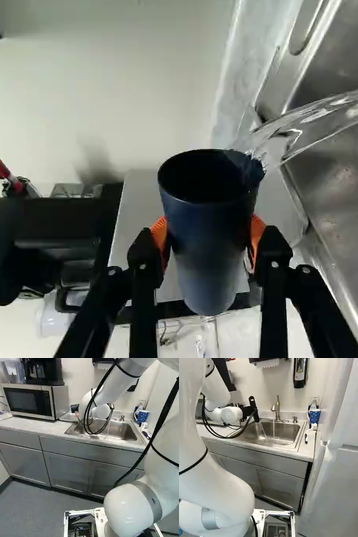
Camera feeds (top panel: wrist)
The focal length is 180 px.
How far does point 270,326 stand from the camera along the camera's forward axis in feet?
0.27

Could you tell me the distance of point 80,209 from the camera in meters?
0.51

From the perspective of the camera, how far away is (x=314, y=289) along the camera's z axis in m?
0.09

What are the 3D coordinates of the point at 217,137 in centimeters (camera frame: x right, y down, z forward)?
(11.2, -11.8, 52.6)

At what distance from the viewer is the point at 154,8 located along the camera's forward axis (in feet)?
1.15

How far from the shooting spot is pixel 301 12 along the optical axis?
0.869ft

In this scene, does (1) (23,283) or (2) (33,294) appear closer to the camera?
(1) (23,283)

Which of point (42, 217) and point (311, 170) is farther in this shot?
point (42, 217)

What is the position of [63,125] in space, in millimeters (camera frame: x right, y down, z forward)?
(-299, -141, 540)

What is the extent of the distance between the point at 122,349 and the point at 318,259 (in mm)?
978

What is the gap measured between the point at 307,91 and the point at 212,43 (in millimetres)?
217

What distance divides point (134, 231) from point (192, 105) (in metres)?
0.34

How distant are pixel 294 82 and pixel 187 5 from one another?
23.8 centimetres

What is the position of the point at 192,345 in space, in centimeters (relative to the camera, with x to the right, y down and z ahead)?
(5.8, 74.7, 79.3)

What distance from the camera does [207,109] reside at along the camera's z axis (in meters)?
0.49

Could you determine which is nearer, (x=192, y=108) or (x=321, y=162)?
(x=321, y=162)

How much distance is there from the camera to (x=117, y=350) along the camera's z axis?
2.679 ft

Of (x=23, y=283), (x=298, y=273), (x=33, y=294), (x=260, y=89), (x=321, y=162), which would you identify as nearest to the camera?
(x=298, y=273)

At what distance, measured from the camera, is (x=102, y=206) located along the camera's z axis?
0.52 metres

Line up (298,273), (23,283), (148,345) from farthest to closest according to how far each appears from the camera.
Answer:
1. (23,283)
2. (298,273)
3. (148,345)

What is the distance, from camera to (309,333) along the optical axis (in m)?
0.09

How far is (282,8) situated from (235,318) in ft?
2.71

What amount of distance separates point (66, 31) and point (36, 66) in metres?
0.11
